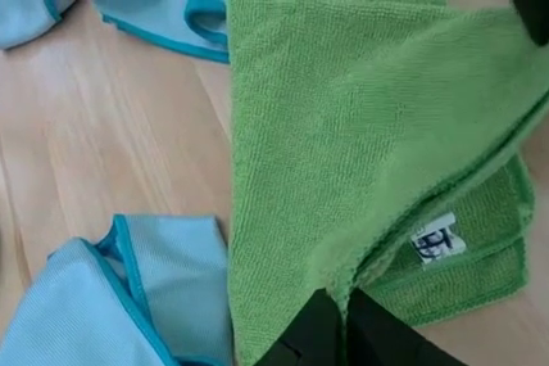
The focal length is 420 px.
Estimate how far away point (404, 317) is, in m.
0.18
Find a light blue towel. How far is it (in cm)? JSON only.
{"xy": [119, 328], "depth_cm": 21.4}
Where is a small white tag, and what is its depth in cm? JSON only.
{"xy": [436, 243], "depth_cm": 18.1}
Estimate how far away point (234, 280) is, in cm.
21.2
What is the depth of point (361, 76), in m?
0.20
